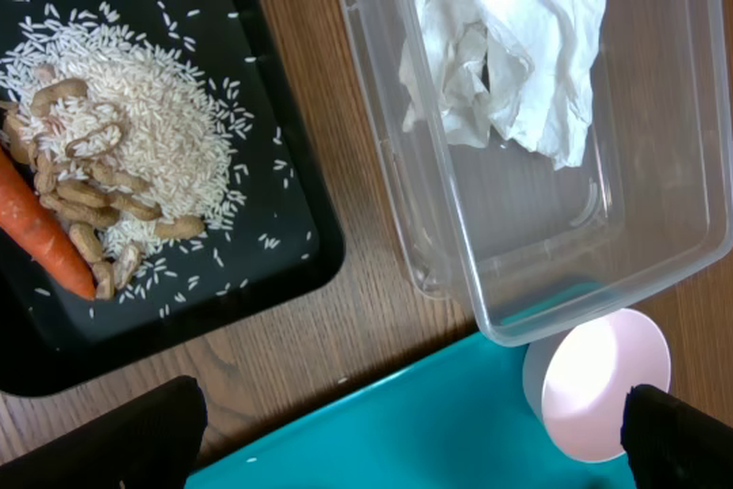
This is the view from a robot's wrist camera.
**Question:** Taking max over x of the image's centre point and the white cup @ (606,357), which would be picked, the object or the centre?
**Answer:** the object

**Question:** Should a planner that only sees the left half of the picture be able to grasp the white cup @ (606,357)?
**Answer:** no

